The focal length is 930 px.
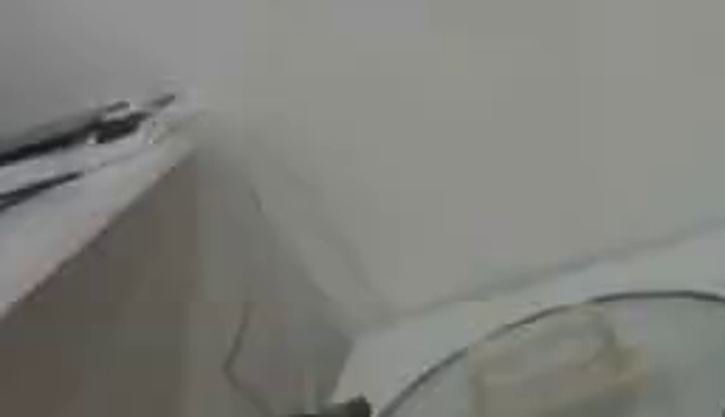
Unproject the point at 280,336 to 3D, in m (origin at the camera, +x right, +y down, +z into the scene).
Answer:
(-0.065, 0.108, 0.809)

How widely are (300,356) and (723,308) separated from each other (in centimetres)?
37.3

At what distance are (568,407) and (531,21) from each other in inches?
11.39

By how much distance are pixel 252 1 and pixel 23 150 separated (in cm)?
20.0

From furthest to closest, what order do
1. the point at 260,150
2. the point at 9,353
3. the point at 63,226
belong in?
the point at 9,353
the point at 260,150
the point at 63,226

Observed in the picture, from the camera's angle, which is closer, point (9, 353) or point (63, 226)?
point (63, 226)

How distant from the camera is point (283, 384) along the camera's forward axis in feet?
2.703

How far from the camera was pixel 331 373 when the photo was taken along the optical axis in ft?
2.660

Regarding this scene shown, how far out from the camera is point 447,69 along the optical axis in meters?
0.690

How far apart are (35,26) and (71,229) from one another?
0.250 m

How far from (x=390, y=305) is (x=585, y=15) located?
0.286 metres

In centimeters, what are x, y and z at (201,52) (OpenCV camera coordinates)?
(-11.8, -11.9, 73.0)

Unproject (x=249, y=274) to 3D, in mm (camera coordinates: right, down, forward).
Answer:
(-89, 55, 794)

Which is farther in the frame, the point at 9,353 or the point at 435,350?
the point at 9,353

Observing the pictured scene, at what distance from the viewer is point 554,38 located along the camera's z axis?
2.176ft

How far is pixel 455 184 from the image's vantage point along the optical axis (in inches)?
28.50

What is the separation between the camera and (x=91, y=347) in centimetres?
85.3

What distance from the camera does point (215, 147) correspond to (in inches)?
29.81

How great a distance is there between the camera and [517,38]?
670 mm

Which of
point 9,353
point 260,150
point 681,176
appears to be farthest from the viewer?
point 9,353

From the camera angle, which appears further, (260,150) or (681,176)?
(260,150)

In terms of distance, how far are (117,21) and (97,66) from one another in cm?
4.0

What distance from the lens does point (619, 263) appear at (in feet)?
2.291
